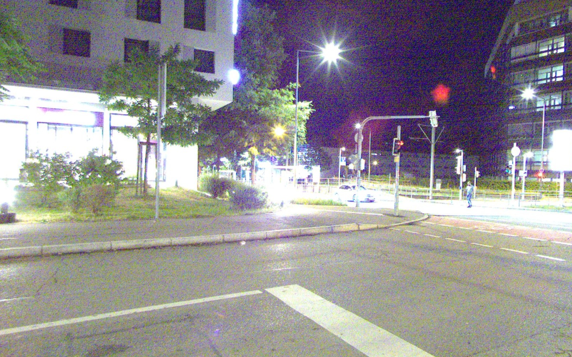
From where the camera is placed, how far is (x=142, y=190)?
1442 cm

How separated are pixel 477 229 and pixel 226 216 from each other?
282 inches

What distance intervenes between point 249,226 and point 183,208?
2.94m

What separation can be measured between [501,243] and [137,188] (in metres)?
11.8

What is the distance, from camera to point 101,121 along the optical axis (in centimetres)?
1910

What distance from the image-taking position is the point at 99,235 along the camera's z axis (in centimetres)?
701

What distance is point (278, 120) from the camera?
29.7 metres

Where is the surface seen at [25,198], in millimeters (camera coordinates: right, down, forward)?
(-7966, 601, 11359)

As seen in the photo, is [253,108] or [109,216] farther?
[253,108]

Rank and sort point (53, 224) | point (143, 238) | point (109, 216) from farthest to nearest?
point (109, 216)
point (53, 224)
point (143, 238)

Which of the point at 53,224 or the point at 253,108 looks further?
the point at 253,108

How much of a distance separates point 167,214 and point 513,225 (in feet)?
34.4

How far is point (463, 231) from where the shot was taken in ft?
34.2

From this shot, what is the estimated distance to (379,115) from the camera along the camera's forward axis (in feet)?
75.3

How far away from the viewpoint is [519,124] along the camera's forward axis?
58.2 meters

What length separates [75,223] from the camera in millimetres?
7941

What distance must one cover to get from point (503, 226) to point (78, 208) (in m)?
12.4

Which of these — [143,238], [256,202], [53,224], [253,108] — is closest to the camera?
[143,238]

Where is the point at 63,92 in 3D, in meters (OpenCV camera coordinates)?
(-10.23, -3.79, 17.09)

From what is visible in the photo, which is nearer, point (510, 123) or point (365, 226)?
point (365, 226)

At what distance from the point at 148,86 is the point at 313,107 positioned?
73.3ft

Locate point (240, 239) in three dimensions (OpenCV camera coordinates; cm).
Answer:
(-98, 125, 809)

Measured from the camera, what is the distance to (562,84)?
53440 millimetres
